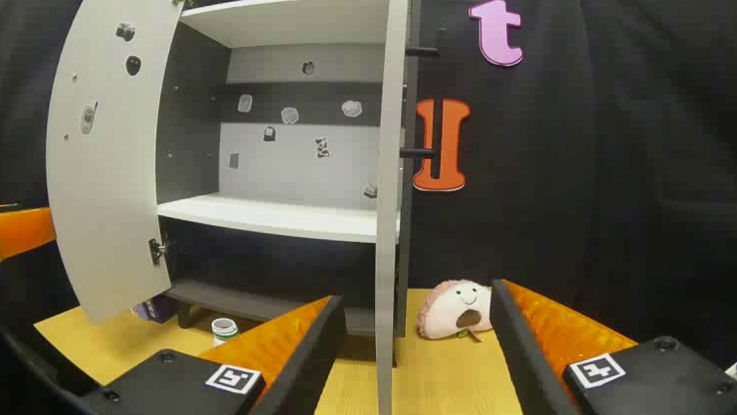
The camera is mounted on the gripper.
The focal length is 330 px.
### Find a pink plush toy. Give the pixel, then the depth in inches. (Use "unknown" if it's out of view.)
457,311, 27.4 inches

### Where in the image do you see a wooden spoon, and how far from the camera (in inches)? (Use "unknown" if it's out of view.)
unknown

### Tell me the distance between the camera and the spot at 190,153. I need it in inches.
26.0 inches

